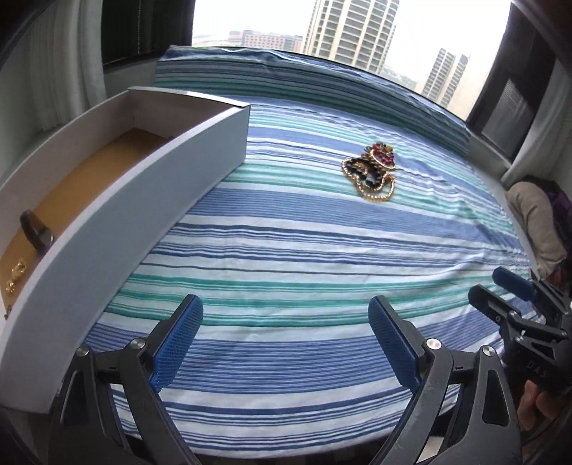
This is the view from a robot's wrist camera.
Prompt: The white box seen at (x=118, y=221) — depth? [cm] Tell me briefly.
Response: The distance from the camera to the white box seen at (x=118, y=221) is 15.5 centimeters.

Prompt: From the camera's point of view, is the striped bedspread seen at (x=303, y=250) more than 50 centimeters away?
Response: Nope

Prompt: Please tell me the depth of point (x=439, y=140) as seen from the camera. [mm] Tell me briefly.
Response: From where the picture was taken, point (x=439, y=140) is about 627 millimeters away.

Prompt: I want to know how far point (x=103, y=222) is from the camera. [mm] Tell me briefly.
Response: The estimated depth of point (x=103, y=222) from the camera is 139 millimeters.

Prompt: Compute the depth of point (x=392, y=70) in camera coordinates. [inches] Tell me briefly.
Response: Along the camera's viewing axis, point (x=392, y=70) is 24.0 inches out.

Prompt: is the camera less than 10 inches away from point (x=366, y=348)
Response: Yep

